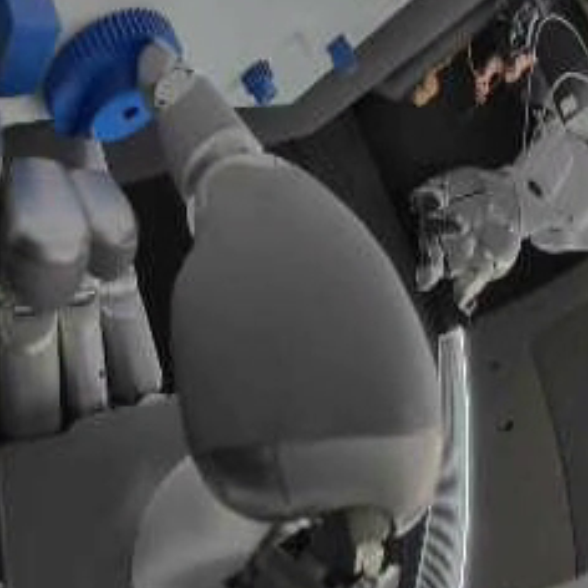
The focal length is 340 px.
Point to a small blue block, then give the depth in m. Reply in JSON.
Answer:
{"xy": [23, 18], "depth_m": 0.041}

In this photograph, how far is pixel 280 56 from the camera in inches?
8.47

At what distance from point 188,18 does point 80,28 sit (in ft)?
0.16

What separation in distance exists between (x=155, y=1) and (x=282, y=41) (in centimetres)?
11.8

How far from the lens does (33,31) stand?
44 mm

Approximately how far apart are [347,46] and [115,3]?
0.724 ft

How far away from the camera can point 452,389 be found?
237.5cm

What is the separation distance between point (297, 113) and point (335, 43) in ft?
0.71

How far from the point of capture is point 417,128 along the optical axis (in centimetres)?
259.1

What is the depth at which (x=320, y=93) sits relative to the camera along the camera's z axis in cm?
43.8

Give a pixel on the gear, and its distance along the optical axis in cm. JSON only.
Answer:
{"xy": [105, 73], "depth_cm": 9.8}

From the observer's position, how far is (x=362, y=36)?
295 millimetres

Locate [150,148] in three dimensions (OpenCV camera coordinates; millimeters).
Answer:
(-114, -95, 245)

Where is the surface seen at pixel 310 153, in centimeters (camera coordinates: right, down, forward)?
(9.3, -51.9, 155.9)

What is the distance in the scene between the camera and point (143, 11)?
3.74 inches

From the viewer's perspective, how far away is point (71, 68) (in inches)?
3.44
